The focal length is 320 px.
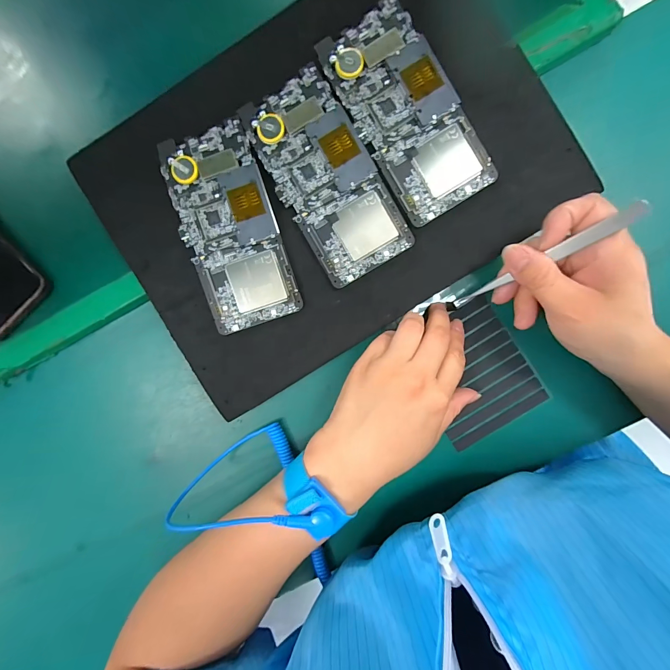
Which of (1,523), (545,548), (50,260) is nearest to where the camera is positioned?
(545,548)

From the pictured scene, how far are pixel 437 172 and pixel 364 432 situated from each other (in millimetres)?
200

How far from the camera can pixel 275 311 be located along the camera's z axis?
0.262 m

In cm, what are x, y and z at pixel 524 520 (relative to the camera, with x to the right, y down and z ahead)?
(11.2, 11.0, 19.2)

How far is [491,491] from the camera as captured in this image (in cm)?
21.8

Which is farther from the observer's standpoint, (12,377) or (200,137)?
(12,377)

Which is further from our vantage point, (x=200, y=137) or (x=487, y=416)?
(x=487, y=416)

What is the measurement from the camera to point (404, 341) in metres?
0.235

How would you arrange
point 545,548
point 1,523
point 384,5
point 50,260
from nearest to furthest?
point 545,548, point 384,5, point 50,260, point 1,523

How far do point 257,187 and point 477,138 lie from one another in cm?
17.0

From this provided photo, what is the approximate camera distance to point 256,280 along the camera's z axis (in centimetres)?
25.8

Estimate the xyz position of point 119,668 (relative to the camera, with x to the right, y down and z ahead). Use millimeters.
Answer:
(-149, 231, 225)

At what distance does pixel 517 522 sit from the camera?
191 millimetres

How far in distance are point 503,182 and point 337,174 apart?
0.125m

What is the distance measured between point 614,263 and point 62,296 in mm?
415

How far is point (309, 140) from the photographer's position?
24.8 cm

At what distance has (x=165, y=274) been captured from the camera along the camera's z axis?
0.263 m

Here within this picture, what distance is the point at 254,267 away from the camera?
0.257m

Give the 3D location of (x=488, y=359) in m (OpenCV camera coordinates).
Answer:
(0.135, 0.022, 0.284)

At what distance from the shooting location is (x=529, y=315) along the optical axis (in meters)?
0.241

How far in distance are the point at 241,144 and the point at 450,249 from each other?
18.0 cm

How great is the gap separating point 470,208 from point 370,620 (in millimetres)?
279

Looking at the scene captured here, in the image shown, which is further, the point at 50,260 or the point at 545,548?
the point at 50,260
